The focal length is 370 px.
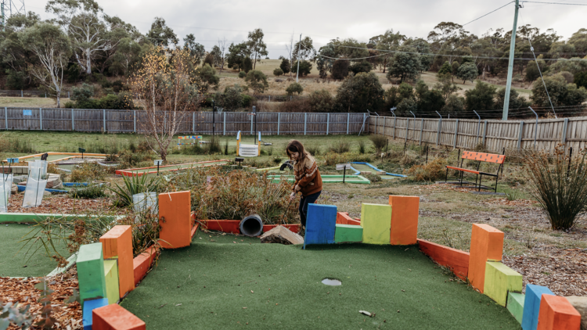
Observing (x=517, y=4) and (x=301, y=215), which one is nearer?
(x=301, y=215)

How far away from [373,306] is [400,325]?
9.5 inches

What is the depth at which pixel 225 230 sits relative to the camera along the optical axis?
4805mm

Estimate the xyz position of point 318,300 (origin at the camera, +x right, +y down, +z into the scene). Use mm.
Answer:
(166, 915, 2504)

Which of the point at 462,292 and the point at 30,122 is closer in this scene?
the point at 462,292

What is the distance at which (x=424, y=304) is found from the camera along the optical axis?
2512 millimetres

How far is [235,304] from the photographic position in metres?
2.42

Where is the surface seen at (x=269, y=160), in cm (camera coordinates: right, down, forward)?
(-96, -17, 1491)

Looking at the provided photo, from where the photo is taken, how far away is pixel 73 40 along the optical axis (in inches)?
1844

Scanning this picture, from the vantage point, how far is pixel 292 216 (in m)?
5.39

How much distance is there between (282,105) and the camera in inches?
1356

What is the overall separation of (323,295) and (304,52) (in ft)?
206

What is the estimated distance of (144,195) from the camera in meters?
4.09

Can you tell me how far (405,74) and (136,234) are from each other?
5082cm

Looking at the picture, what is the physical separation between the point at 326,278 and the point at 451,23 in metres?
81.0

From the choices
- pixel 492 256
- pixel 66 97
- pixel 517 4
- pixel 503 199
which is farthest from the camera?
pixel 66 97

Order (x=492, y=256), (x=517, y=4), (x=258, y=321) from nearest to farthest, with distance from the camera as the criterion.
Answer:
1. (x=258, y=321)
2. (x=492, y=256)
3. (x=517, y=4)

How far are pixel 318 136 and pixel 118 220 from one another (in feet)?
89.7

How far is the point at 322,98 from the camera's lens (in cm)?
3431

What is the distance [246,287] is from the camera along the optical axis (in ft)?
8.87

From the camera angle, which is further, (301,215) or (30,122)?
(30,122)

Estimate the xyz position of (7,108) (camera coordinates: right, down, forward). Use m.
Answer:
(-19.48, -3.86, 25.31)

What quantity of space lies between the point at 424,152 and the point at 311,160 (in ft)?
46.2
